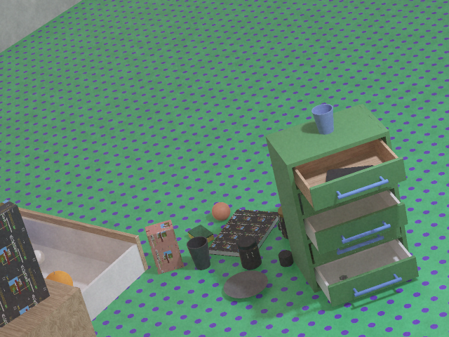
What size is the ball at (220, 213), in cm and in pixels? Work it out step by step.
Physical size ≈ 6.5 cm
Edges: (220, 202), (220, 220)
Apparent size = 220 − 202 = 18 px
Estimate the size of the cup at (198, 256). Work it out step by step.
Physical size ≈ 11.3 cm
Edges: (196, 236), (201, 270)
Apparent size = √((201 − 196)² + (270 − 236)²) = 34 px
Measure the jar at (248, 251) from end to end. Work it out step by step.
Physical size ≈ 11.1 cm
Edges: (245, 236), (253, 269)
Apparent size = √((253 − 245)² + (269 − 236)²) = 34 px
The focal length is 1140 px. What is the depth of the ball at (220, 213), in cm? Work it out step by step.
Distance = focal length × physical size / apparent size = 1140 × 6.5 / 18 = 411.7 cm
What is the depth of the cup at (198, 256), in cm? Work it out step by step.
Distance = focal length × physical size / apparent size = 1140 × 11.3 / 34 = 378.9 cm
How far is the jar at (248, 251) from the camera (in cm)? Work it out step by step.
Distance = focal length × physical size / apparent size = 1140 × 11.1 / 34 = 372.2 cm
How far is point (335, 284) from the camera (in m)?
3.474
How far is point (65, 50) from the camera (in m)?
5.801
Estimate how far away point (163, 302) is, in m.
3.740
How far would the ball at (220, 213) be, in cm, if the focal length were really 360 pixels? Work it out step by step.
Distance = focal length × physical size / apparent size = 360 × 6.5 / 18 = 130.0 cm
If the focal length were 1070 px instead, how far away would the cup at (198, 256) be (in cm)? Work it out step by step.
Distance = focal length × physical size / apparent size = 1070 × 11.3 / 34 = 355.6 cm
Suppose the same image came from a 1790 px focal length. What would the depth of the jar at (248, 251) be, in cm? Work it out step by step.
Distance = focal length × physical size / apparent size = 1790 × 11.1 / 34 = 584.4 cm
